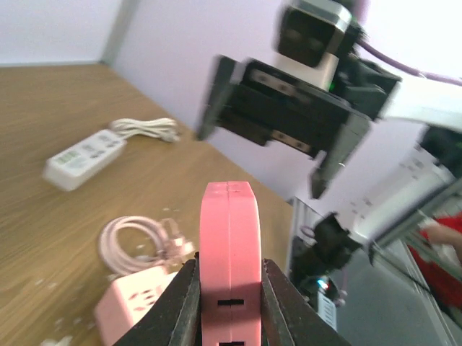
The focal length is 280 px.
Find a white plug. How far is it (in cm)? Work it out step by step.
Pixel: (69, 169)
Edges: (75, 145), (94, 174)
Apparent size = √((94 − 75)² + (174 − 145)²) = 35 px
True size ≈ 5.7 cm
Depth = focal length × true size / apparent size = 280 × 5.7 / 35 = 45.6 cm
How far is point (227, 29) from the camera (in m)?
0.74
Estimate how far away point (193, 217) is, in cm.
55.5
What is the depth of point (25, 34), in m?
0.57
